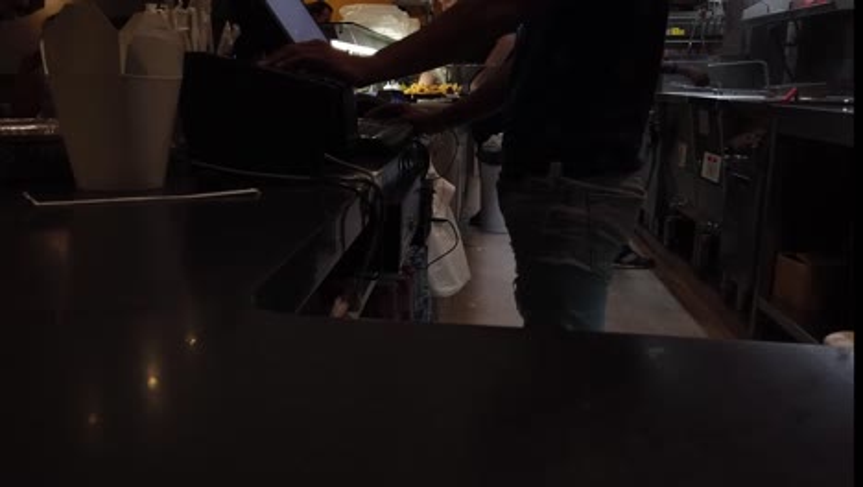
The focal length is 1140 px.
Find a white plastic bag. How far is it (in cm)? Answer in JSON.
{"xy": [445, 246], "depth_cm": 441.0}
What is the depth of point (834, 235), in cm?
426.0
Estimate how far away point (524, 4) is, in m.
2.54
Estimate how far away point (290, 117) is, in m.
2.55
